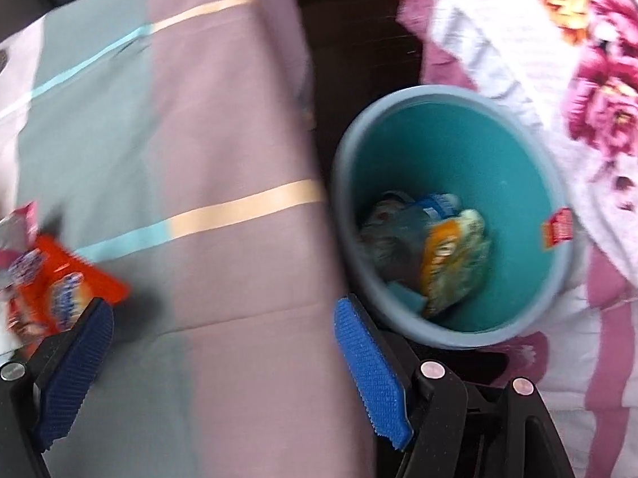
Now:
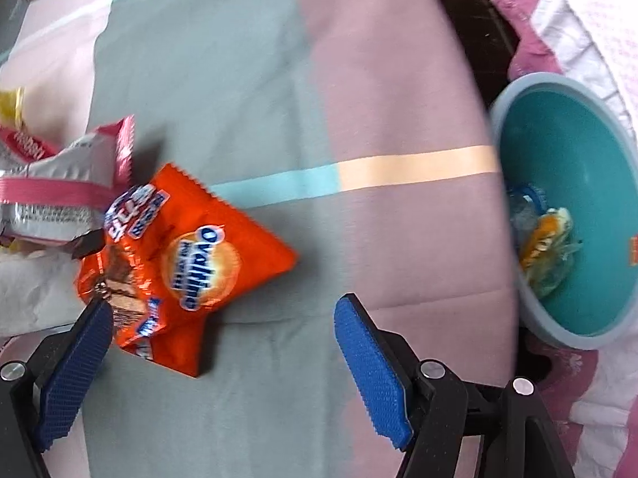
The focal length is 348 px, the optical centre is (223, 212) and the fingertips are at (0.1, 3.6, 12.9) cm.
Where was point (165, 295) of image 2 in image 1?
[48, 321]
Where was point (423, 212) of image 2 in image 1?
[235, 247]
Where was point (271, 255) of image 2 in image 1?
[113, 291]
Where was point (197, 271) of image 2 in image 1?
[66, 305]
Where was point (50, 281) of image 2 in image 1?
out of view
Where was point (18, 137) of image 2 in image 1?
out of view
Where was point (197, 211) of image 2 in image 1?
[64, 264]
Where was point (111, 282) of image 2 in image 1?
[26, 317]
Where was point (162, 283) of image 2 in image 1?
[45, 314]
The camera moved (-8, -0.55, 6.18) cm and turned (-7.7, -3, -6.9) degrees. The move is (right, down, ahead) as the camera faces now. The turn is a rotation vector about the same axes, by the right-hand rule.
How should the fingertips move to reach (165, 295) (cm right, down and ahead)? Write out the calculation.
In image 1: (48, 321)
Lens distortion: too large to triangulate
Depth ≈ 13.8 cm
Right of the camera = (x - centre x) * depth / focal length = (165 - 223) * 13.8 / 348 = -2.3 cm
Down from the camera = (y - centre y) * depth / focal length = (295 - 212) * 13.8 / 348 = 3.3 cm
Offset = (right, down, depth) - fingertips = (-2.3, 3.3, 13.8) - (0.1, 3.6, 12.9) = (-2.4, -0.3, 0.9) cm
Would the fingertips close on that exact spot? maybe
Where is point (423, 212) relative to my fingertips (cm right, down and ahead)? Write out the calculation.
In image 1: (235, 247)
Lens distortion: too large to triangulate
Depth ≈ 15.0 cm
Right of the camera ≈ 9.7 cm
Down from the camera ≈ 0.0 cm
Offset = (right, down, depth) - fingertips = (9.7, 0.0, 15.0) - (0.1, 3.6, 12.9) = (9.6, -3.6, 2.1) cm
Would the fingertips close on that exact spot? no
